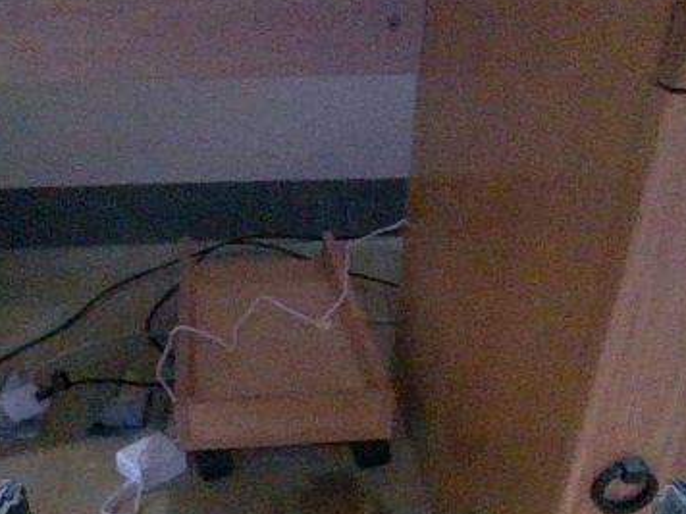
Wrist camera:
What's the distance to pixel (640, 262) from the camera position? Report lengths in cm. 41.1 cm
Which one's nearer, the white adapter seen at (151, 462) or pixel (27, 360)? The white adapter seen at (151, 462)
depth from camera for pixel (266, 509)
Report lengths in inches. 33.0 in
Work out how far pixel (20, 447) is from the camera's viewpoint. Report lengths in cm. 90.9 cm
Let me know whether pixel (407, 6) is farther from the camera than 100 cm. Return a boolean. False
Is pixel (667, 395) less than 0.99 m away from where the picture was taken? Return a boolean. True
